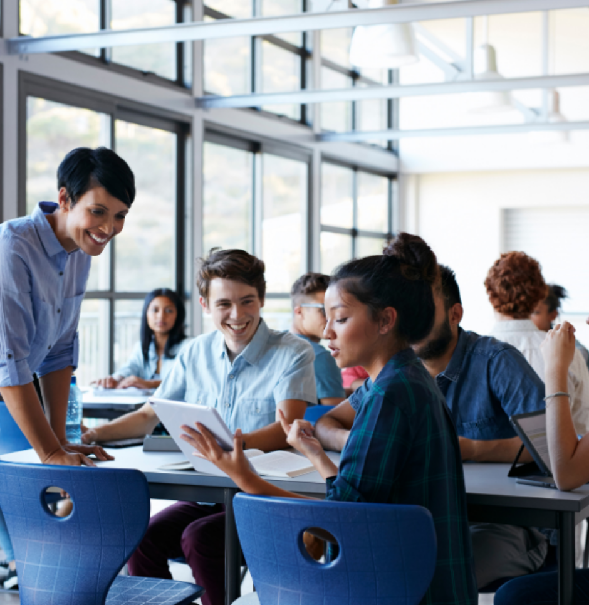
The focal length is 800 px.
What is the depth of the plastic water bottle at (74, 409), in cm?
283.8
